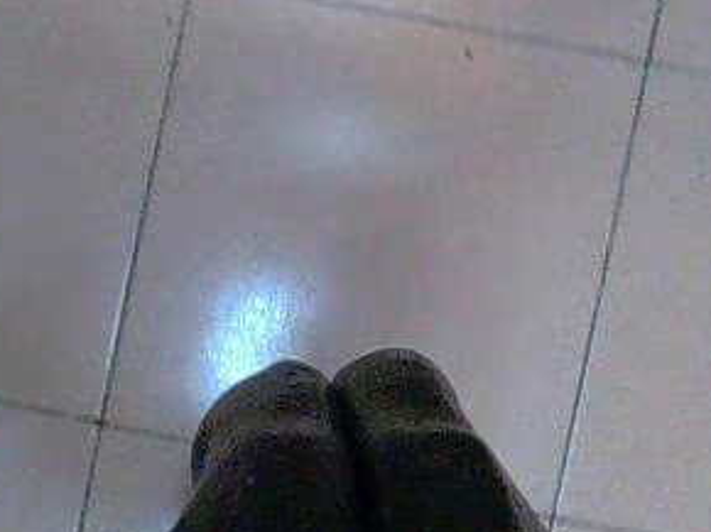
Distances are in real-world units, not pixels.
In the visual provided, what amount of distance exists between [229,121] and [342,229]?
3.92 inches

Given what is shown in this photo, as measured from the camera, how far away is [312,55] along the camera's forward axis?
0.64 metres

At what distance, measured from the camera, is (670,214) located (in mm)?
664

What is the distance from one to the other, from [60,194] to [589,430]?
1.222 ft

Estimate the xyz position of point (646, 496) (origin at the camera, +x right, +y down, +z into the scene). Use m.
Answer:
(0.185, 0.150, 0.651)

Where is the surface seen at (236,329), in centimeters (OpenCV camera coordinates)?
(-7.8, 4.1, 62.7)

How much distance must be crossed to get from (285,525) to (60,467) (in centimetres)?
59.0

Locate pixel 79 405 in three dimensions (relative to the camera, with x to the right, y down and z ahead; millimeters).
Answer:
(-179, 90, 614)

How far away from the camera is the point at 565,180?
656 millimetres

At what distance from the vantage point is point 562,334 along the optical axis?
0.65 meters

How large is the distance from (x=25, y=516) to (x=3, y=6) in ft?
1.08

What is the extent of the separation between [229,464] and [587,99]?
0.62m

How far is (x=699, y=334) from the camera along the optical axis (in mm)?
662

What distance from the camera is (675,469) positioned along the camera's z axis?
0.66 metres

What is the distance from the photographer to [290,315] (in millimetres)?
631

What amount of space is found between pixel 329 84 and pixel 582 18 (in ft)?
0.55

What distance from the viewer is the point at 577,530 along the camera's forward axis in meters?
0.64

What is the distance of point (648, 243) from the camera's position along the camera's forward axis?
661 millimetres
